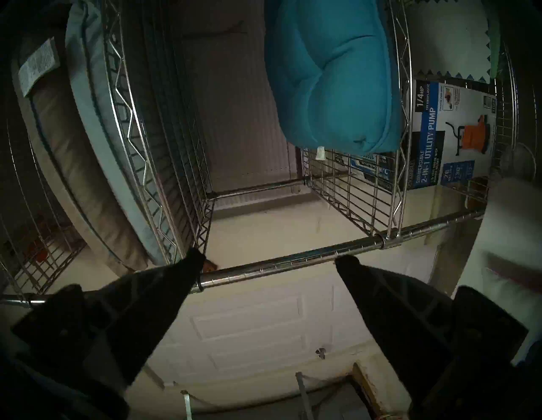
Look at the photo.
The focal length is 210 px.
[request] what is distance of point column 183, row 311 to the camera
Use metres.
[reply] That's 1.016 metres.
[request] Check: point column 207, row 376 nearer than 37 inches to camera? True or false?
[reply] false
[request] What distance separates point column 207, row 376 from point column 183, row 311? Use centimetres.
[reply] Straight line: 69.4 centimetres.
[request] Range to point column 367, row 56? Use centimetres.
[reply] Point column 367, row 56 sits about 22.3 centimetres away.
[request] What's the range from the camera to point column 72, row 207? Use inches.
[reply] I'd estimate 10.9 inches.
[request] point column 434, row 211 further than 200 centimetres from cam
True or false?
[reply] false
